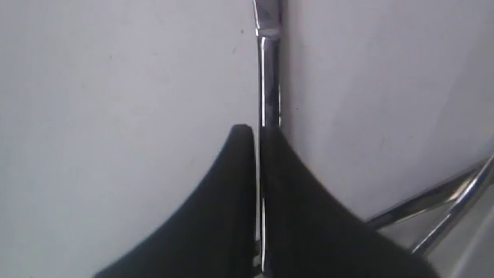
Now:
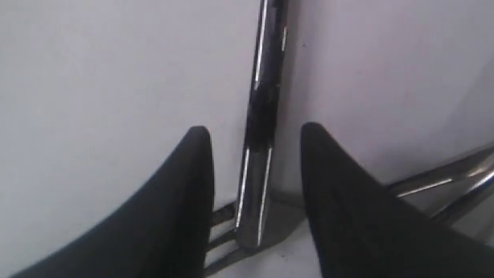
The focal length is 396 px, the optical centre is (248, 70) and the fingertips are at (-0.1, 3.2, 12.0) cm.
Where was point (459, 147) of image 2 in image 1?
[431, 178]
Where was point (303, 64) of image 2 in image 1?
[299, 124]
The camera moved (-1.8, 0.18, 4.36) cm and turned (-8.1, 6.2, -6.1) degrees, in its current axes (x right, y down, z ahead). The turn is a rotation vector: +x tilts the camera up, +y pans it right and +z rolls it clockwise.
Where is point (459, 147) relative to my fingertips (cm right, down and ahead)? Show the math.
Same point in image 1: (431, 178)
Lens distortion: small
Without the rotation = (431, 178) rotated by (8.1, -6.2, 6.1) degrees = (368, 132)
Shift in x = 368 - 459 = -91 px
Pixels from centre = 368 - 248 = 120 px
Depth = (focal length × move right - pixels from centre × move ahead) / shift = (396 × (-1.8) - 120 × 4.36) / (-91) = (-712.8 - 523.2) / (-91) = -1236 / (-91) = 13.6 cm
Right of the camera = (x - centre x) × depth / focal length = (459 - 248) × 13.6 / 396 = 7.2 cm
Down from the camera = (y - centre y) × depth / focal length = (147 - 70) × 13.6 / 396 = 2.6 cm
Offset = (right, down, depth) - fingertips = (7.2, 2.6, 13.6) - (-0.1, 3.2, 12.0) = (7.3, -0.6, 1.6) cm
Is that point where the fingertips would close? no
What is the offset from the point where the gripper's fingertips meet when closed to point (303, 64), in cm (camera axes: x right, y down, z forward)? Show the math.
Same point in image 1: (299, 124)
Lens distortion: small
Without the rotation = (299, 124) rotated by (8.1, -6.2, 6.1) degrees = (253, 70)
Shift in x = 253 - 303 = -50 px
Pixels from centre = 253 - 248 = 5 px
Depth = (focal length × move right - pixels from centre × move ahead) / shift = (396 × (-1.8) - 5 × 4.36) / (-50) = (-712.8 - 21.8) / (-50) = -734.6 / (-50) = 14.7 cm
Right of the camera = (x - centre x) × depth / focal length = (303 - 248) × 14.7 / 396 = 2.0 cm
Down from the camera = (y - centre y) × depth / focal length = (64 - 70) × 14.7 / 396 = -0.2 cm
Offset = (right, down, depth) - fingertips = (2.0, -0.2, 14.7) - (-0.1, 3.2, 12.0) = (2.1, -3.4, 2.7) cm
Is that point where the fingertips would close? no
